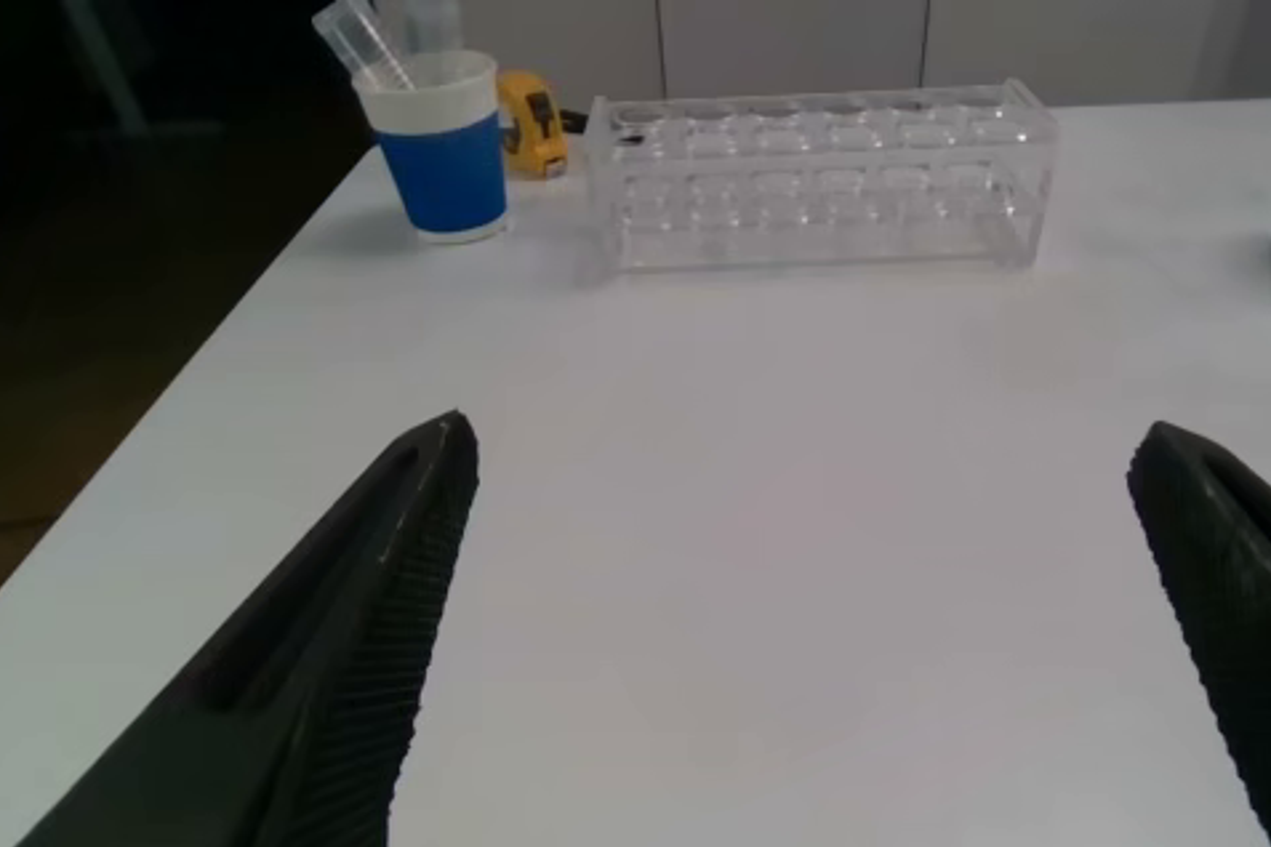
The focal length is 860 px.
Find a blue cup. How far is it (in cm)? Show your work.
Position in the image: (432, 121)
Endpoints: (390, 167), (499, 132)
Size in pixels = √((499 − 390)² + (167 − 132)²) = 114 px
Physical size ≈ 6.4 cm
Depth = focal length × physical size ÷ size in pixels = 860 × 6.4 ÷ 114 = 48.3 cm
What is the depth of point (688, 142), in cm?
44.6
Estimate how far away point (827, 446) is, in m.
0.356
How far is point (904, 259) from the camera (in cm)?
47.3
